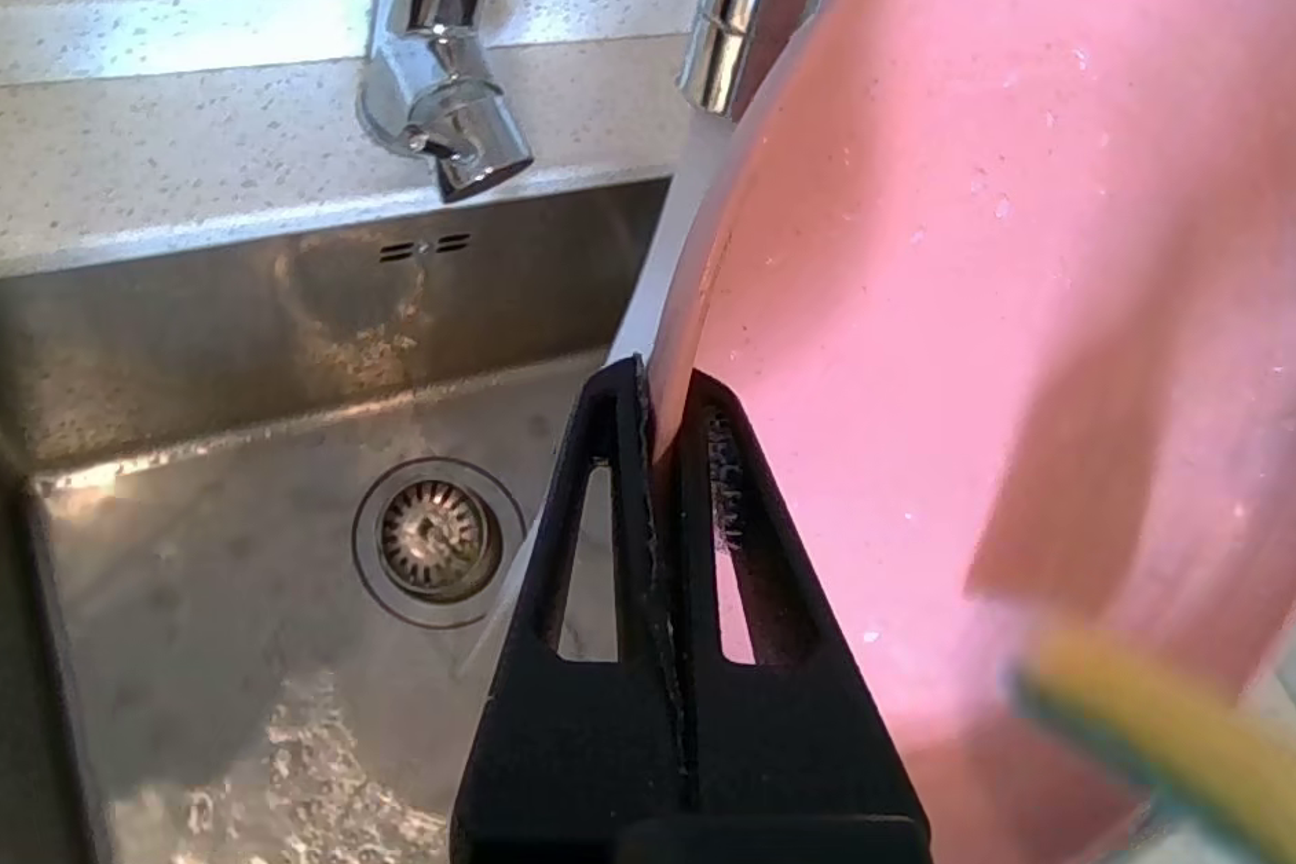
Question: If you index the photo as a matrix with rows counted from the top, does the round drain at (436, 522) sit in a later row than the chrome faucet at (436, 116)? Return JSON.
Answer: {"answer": "yes"}

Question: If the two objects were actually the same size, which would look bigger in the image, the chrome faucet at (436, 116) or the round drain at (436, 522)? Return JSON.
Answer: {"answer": "the chrome faucet"}

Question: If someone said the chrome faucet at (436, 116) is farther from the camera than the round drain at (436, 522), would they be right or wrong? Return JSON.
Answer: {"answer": "wrong"}

